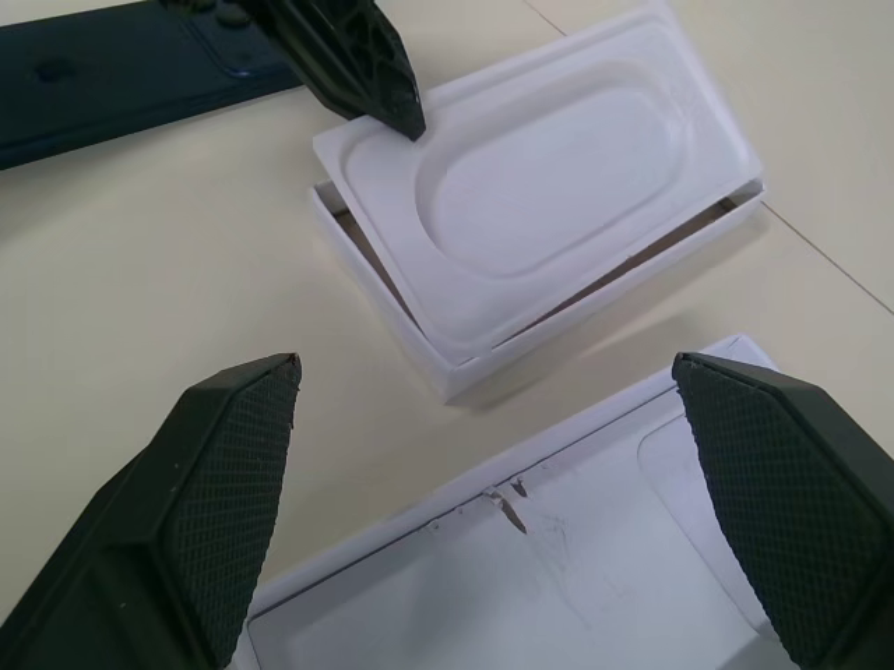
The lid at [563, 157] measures 8.6 centimetres across.
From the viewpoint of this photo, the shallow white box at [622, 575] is 14.7 centimetres away.
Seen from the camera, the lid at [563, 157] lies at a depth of 20.9 centimetres.
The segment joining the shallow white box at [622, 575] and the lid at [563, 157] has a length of 14.6 centimetres.
